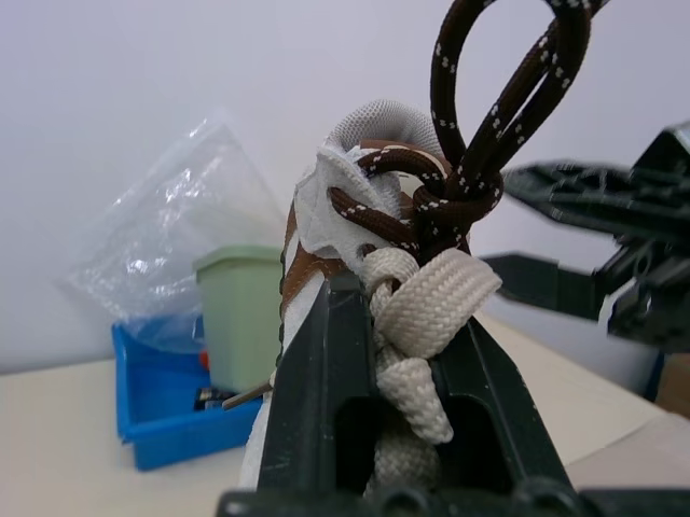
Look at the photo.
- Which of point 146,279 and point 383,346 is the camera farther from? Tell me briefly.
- Seen from the camera, of point 146,279 and point 383,346 the further one is point 146,279.
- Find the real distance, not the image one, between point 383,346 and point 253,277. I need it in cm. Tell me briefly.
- In the real scene, point 383,346 and point 253,277 are separated by 39.5 centimeters, point to point.
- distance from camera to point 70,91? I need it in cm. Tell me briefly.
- From the viewpoint of this photo, point 70,91 is 50.5 centimeters away.
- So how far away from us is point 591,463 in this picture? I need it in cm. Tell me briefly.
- From the lens, point 591,463 is about 48.4 centimeters away.
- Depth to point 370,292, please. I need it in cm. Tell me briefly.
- The range from the camera to point 370,292 is 7.5 centimeters.
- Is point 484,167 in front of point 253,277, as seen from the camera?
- Yes
